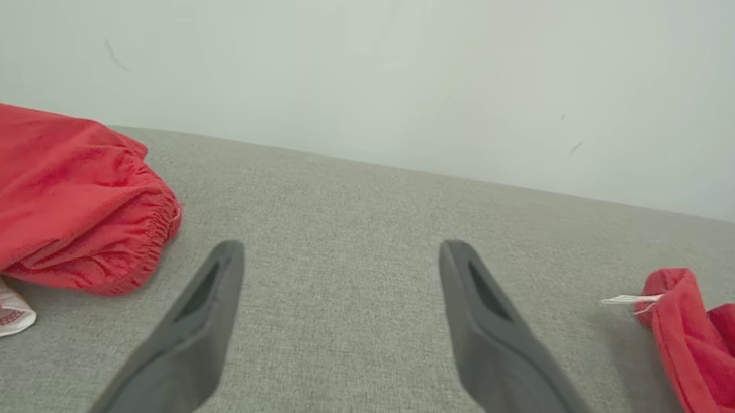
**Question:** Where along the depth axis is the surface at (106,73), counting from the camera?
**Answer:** 55.2 centimeters

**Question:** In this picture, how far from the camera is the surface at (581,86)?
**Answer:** 59.0 centimeters

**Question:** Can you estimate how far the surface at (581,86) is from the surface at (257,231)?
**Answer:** 45.0 centimeters

